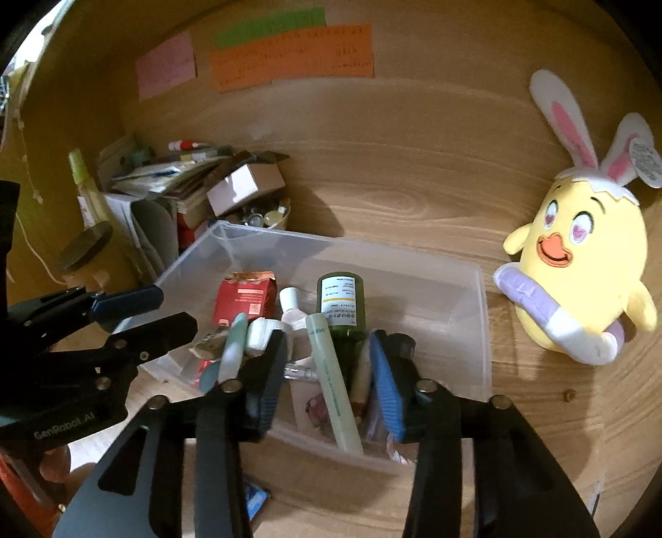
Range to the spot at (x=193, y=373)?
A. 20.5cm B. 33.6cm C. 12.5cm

A

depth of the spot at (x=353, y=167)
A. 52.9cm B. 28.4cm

B

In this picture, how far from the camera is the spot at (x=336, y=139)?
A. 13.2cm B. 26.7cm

B

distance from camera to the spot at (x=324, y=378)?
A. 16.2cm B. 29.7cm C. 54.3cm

A

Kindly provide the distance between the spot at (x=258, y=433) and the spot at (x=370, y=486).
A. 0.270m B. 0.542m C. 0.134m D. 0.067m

C

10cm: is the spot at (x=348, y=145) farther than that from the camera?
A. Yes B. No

A

